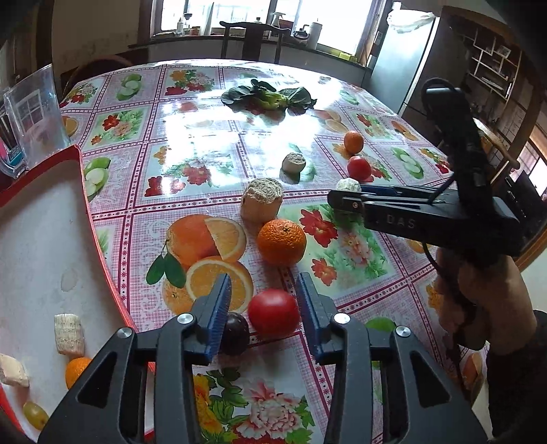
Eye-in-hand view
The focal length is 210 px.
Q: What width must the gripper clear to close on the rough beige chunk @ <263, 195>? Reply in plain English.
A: Best guess: 3.2 centimeters.
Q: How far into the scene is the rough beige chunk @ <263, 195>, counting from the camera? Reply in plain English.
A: 16.6 centimeters.
